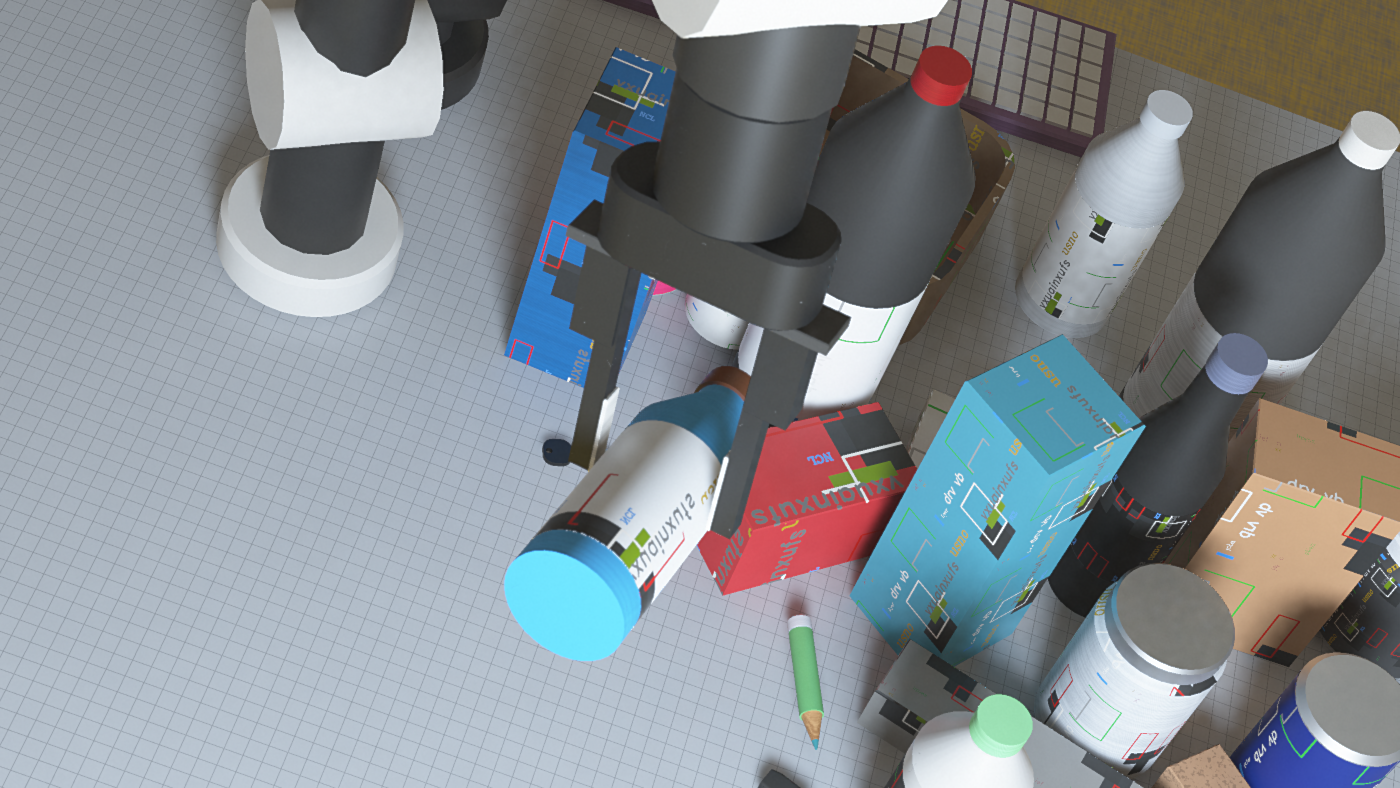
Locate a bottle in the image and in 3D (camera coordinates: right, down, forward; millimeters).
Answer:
(1161, 478), at (266, 49, 1472)

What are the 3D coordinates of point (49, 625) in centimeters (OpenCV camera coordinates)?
(-35.5, 12.6, 139.6)

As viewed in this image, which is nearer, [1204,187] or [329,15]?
[329,15]

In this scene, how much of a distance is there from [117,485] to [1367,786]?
73.2 centimetres

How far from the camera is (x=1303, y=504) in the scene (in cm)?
147.9

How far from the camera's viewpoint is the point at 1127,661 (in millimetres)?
1424

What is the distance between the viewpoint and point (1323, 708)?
1440mm

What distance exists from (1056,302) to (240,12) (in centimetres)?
57.8

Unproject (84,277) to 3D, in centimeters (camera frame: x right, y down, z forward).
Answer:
(-37.2, -7.0, 154.5)

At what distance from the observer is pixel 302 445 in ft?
4.956

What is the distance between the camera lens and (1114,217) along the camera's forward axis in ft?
5.346

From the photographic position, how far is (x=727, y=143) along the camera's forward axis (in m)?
0.950

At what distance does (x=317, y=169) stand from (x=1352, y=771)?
2.248 ft

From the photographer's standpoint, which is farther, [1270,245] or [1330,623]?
[1330,623]

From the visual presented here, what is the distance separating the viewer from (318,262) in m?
1.552

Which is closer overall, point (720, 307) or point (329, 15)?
point (720, 307)

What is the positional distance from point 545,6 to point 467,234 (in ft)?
0.744

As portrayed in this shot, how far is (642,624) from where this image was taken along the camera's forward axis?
1494 millimetres
